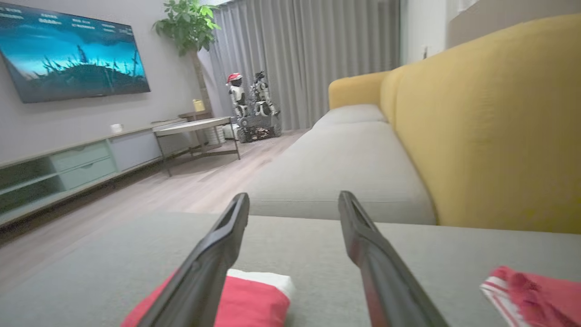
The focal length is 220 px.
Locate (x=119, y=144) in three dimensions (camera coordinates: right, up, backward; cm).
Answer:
(-161.2, 35.0, -205.9)

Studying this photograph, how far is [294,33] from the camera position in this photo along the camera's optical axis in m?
3.30

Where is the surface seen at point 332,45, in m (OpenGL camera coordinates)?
(0.600, 1.985, -3.231)

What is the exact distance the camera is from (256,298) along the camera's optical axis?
21.8 centimetres

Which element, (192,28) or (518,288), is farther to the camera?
(192,28)

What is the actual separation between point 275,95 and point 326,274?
378.7 cm

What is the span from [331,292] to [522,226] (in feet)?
1.41

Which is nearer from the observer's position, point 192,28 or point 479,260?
point 479,260

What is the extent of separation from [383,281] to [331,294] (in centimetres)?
21.8

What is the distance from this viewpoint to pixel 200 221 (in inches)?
19.67

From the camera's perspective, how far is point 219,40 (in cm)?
361.0

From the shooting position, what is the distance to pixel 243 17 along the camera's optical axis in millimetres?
3390

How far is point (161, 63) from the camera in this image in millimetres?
2812

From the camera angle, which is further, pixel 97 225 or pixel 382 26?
pixel 382 26

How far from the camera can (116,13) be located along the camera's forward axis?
2.27 metres

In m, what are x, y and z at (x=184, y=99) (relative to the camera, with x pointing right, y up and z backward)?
(-1.526, 1.177, -3.178)

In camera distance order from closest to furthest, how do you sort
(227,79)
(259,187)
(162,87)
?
(259,187) < (162,87) < (227,79)

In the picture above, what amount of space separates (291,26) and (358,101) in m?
1.70

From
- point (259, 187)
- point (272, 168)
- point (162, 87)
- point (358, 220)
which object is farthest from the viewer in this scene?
point (162, 87)

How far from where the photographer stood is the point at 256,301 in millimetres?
215

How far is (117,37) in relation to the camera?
2251mm

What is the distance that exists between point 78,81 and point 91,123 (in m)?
0.37

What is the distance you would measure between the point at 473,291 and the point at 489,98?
330mm
